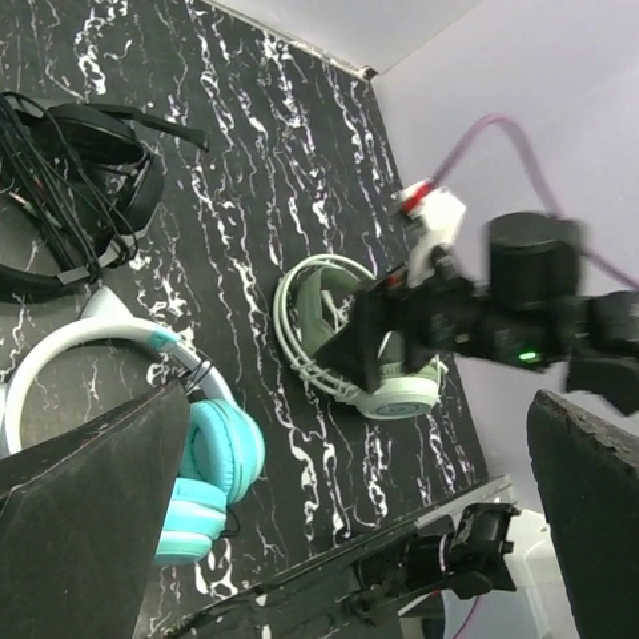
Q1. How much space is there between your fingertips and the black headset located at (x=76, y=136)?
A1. 440 mm.

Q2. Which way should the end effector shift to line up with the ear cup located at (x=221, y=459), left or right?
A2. Left.

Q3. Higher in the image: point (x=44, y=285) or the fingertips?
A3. Point (x=44, y=285).

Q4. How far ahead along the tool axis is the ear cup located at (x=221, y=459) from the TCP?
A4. 129 mm.

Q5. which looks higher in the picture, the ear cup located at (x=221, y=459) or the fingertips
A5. The fingertips.

